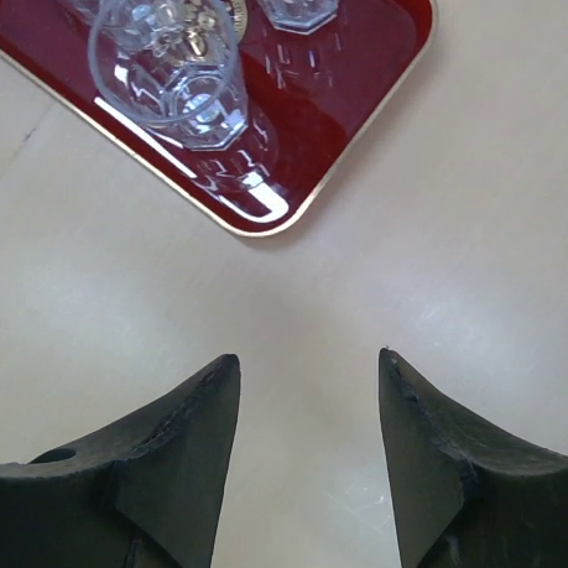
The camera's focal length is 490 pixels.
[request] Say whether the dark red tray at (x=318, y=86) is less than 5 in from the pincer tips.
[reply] no
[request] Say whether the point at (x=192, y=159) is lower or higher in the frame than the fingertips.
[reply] higher
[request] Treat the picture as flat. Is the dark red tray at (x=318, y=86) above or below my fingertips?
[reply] above
